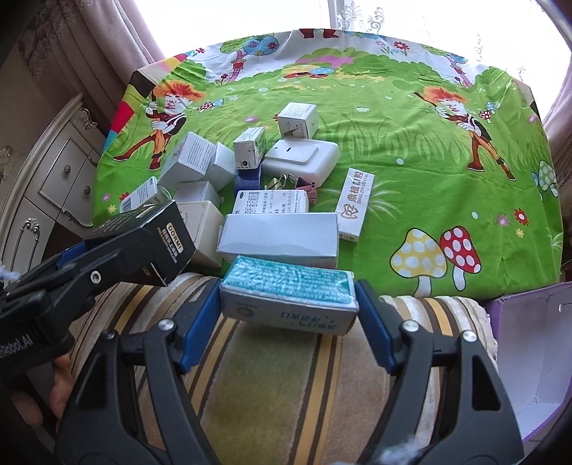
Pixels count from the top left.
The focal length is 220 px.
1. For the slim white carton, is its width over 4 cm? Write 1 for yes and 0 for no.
0
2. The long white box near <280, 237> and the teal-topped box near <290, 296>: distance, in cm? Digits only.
5.7
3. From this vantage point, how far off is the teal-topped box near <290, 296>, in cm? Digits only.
10.2
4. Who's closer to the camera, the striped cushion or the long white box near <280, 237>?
striped cushion
